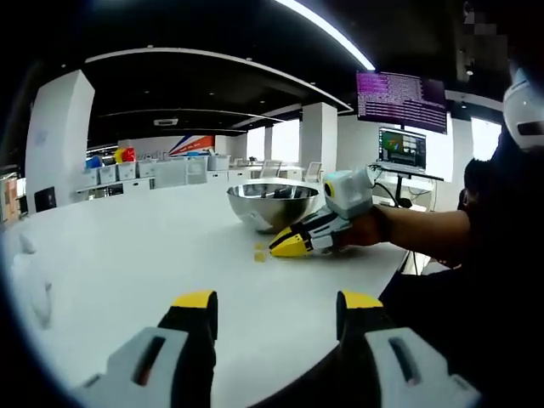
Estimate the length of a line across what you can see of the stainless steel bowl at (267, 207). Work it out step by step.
True size ≈ 15.7 cm
Edge pixels: (232, 207), (313, 207)
Apparent size = 313 - 232 = 81 px
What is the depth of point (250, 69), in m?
2.643
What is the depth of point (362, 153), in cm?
444.4
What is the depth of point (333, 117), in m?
4.335
